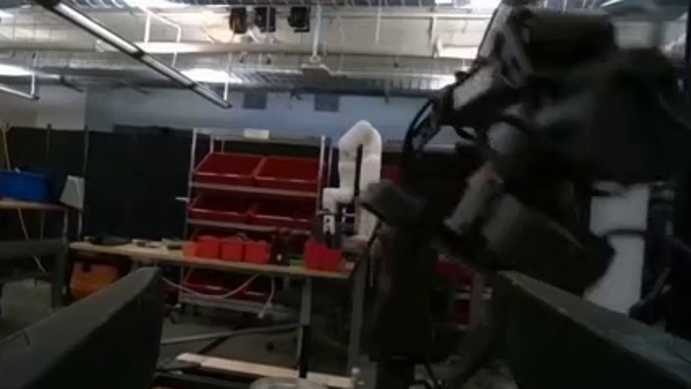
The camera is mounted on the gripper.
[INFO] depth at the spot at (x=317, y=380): 88.4 cm
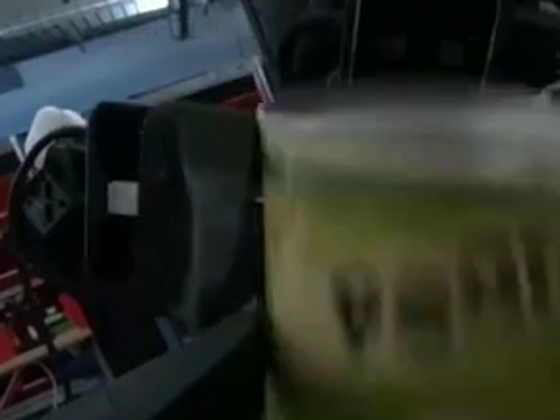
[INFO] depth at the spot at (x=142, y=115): 20.6 cm
